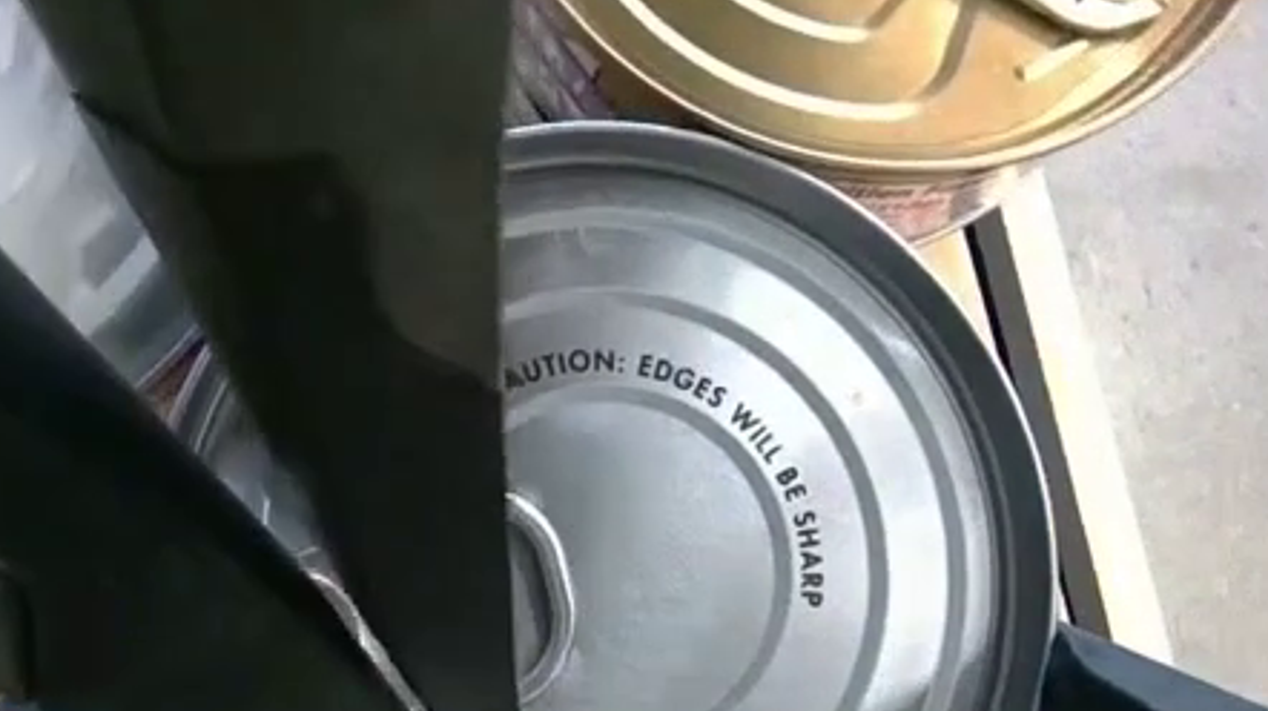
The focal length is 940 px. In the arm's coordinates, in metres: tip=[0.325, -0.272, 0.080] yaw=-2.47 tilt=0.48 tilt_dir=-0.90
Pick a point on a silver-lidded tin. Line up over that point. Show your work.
Silver-lidded tin: pixel (758, 491)
Spot straight below the gripper: (616, 650)
Gap right in the picture ≈ 0.012 m
Gap up in the picture ≈ 0.016 m
Picture right, in the arm's axes = (cos(yaw), sin(yaw)) = (cos(-2.47), sin(-2.47)) = (-0.783, -0.622)
Picture up, in the arm's axes = (-sin(yaw), cos(yaw)) = (0.622, -0.783)
Move = gap right * picture right + gap up * picture up = 0.012 * (-0.783, -0.622) + 0.016 * (0.622, -0.783) = (0.001, -0.020) m
Goal = tip + move = (0.325, -0.272) + (0.001, -0.020) = (0.326, -0.292) m
Length of the move = sqrt(0.001^2 + (-0.020)^2) = 0.02002 m
Lined up already (within 0.02 m)? 0.02002 >= 0.02, so no
